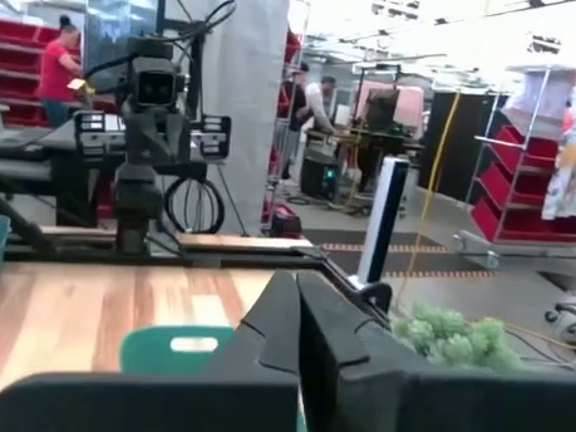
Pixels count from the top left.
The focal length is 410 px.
In this image, the depth of the spot at pixel 144,94 is roughly 45.9 centimetres.
The range from the camera to the spot at pixel 28,269 is 60.3 centimetres.
Between the spot at pixel 241,111 and the spot at pixel 495,303, the more distant from the lens is the spot at pixel 495,303.
The spot at pixel 101,119 sits 44.3 centimetres from the camera.
